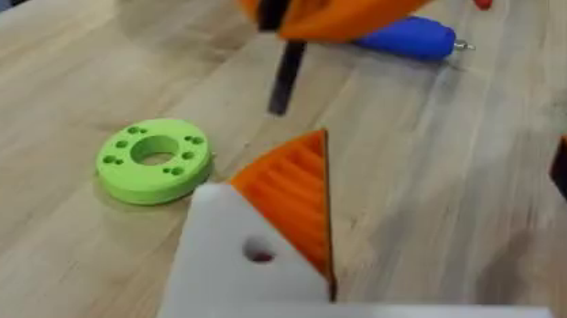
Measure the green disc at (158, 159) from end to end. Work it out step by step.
True size ≈ 8.4 cm
Endpoints: (101, 179), (207, 144)
Apparent size = √((207 − 101)² + (179 − 144)²) = 112 px
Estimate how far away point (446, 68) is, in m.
0.573
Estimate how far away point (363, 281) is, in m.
0.336
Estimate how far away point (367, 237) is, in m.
0.368
